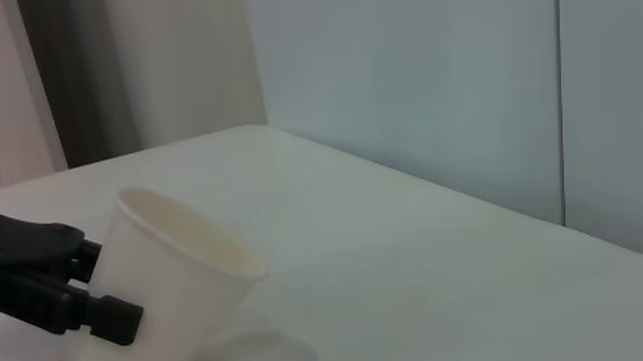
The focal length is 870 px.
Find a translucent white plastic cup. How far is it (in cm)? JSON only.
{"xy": [170, 261], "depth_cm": 39.6}
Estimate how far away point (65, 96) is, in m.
1.84
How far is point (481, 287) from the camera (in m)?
0.52
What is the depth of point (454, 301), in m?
0.51
